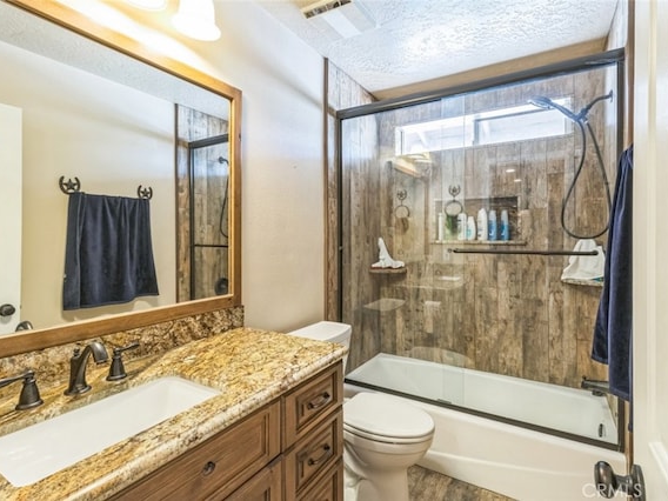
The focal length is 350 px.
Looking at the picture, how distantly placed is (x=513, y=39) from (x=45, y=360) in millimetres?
2798

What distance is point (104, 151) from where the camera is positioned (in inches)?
45.6

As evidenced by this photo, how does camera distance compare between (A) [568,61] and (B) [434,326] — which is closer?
(A) [568,61]

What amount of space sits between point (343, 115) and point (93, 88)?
1.66m

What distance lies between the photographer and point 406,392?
2392 mm

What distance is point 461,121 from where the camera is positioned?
8.49 ft

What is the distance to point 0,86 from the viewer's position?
933 millimetres

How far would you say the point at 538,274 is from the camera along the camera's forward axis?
262 cm

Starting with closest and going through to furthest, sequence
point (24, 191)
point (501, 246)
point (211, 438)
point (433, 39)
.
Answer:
point (211, 438) < point (24, 191) < point (433, 39) < point (501, 246)

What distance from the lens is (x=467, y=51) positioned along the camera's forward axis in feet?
7.61

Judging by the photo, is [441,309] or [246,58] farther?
[441,309]

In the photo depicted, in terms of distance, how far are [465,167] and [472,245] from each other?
62cm

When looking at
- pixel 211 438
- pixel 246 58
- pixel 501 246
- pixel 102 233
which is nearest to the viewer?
pixel 211 438

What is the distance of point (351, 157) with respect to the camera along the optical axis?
2.61 m

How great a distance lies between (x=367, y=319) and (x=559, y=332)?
4.52ft

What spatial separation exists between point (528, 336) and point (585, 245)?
2.51 feet

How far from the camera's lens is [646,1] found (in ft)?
2.06

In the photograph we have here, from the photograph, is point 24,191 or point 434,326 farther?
point 434,326

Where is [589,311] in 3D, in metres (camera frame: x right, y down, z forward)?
(1.76, 0.42, 2.45)

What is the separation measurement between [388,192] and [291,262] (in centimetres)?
127

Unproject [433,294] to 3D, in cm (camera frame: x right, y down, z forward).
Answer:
(80, 36, 286)

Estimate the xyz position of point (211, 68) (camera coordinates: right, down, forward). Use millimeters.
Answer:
(-539, -796, 1524)

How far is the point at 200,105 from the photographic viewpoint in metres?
1.48
